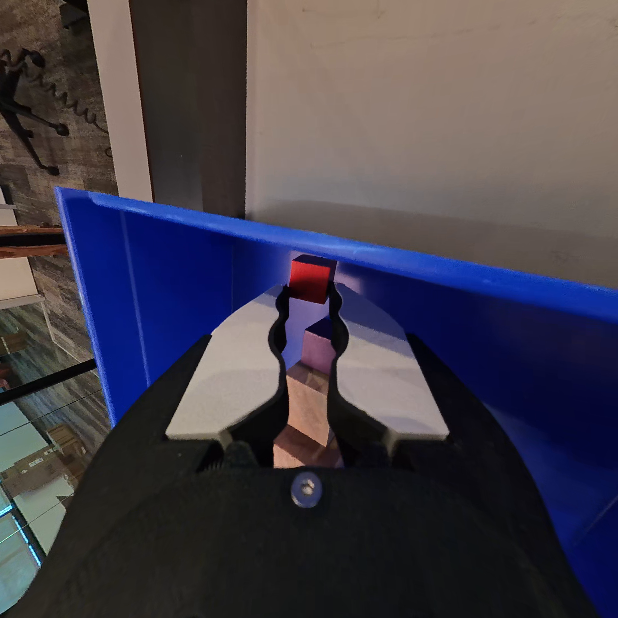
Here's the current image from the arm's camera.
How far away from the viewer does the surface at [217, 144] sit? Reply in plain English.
That's 194 mm.
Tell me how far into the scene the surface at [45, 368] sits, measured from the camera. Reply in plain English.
3747 mm from the camera.
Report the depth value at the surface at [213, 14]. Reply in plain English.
Depth: 166 mm.
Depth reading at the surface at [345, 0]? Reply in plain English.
Depth: 129 mm.
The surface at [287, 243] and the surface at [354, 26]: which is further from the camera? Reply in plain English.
The surface at [354, 26], it's more distant.
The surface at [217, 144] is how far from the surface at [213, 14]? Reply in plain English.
I'd say 72 mm.
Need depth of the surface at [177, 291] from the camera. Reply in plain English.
Close to 187 mm.
